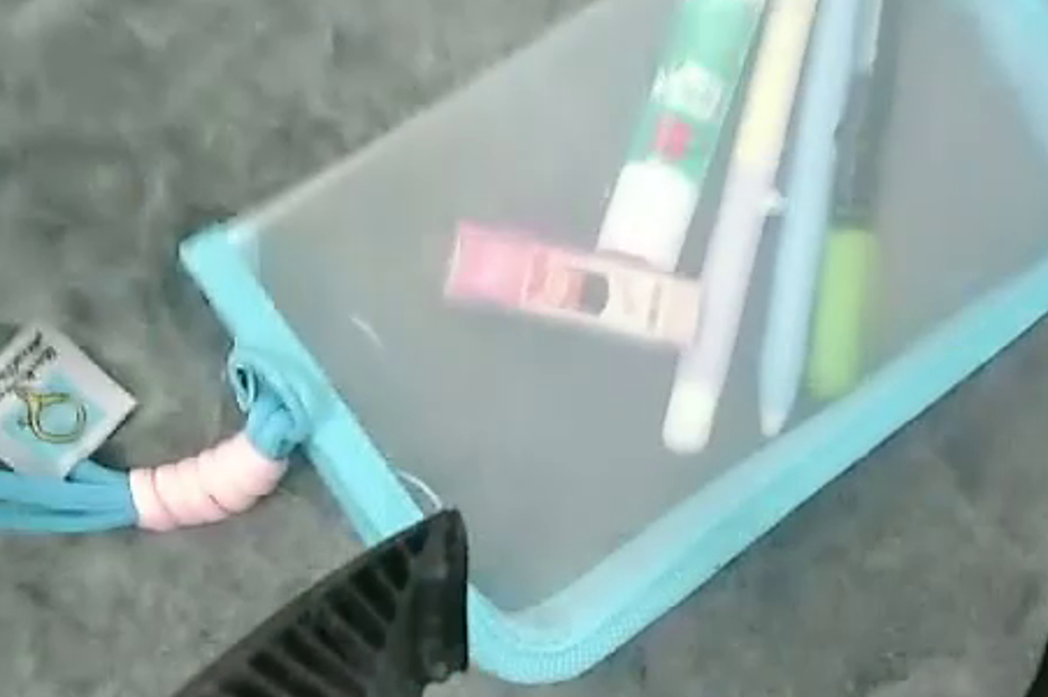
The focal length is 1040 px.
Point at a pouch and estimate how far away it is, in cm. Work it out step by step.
Position in the image: (491, 456)
Edges: (547, 34), (821, 489)
Apparent size = √((821 − 547)² + (489 − 34)²) = 531 px
True size ≈ 13.1 cm
Distance = focal length × true size / apparent size = 1040 × 13.1 / 531 = 25.7 cm
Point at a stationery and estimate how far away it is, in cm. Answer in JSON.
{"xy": [686, 105], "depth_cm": 26.5}
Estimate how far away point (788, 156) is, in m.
0.268
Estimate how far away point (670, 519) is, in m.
0.252
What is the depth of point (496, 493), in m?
0.247
